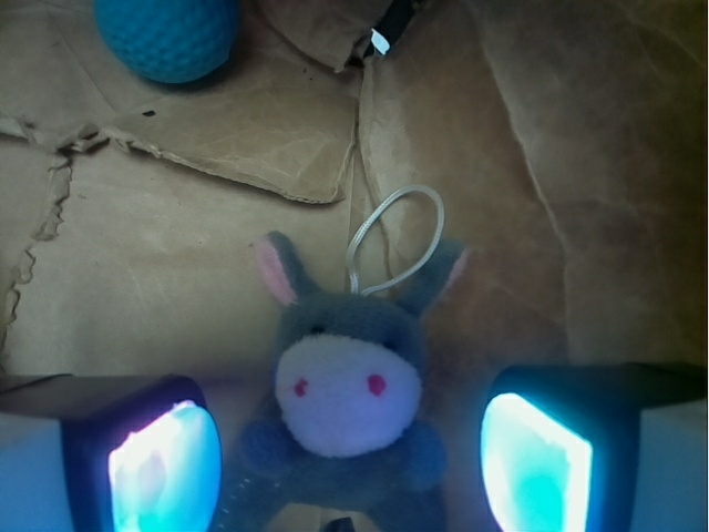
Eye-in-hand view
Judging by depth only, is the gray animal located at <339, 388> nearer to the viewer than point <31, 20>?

yes

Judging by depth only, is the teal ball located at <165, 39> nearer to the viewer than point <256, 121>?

yes

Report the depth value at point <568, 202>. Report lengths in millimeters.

71

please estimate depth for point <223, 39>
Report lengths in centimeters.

9.9

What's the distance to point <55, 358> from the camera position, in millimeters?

91

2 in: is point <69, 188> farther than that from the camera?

yes

